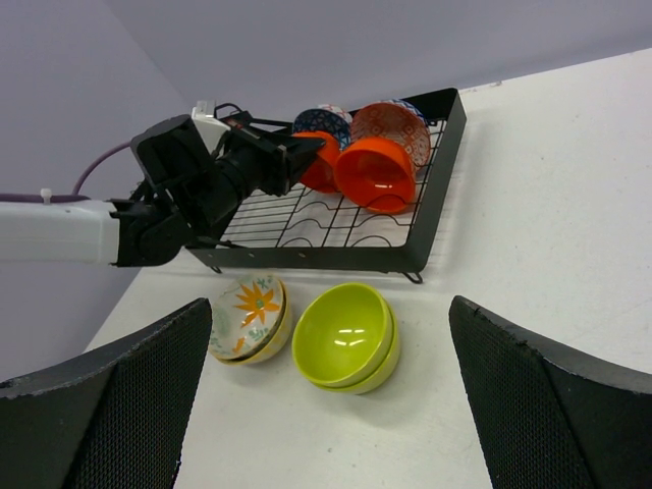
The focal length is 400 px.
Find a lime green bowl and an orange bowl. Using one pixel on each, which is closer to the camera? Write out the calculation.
Lime green bowl: at (342, 333), depth ≈ 44.2 cm
Orange bowl: at (374, 170), depth ≈ 53.7 cm
Depths: 44.2 < 53.7
Answer: lime green bowl
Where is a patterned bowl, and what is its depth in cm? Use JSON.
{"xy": [327, 117], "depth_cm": 60.5}
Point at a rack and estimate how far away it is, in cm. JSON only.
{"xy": [307, 228], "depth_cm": 63.3}
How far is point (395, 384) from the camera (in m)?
0.411
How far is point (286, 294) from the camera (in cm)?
48.6
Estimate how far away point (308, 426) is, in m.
0.430
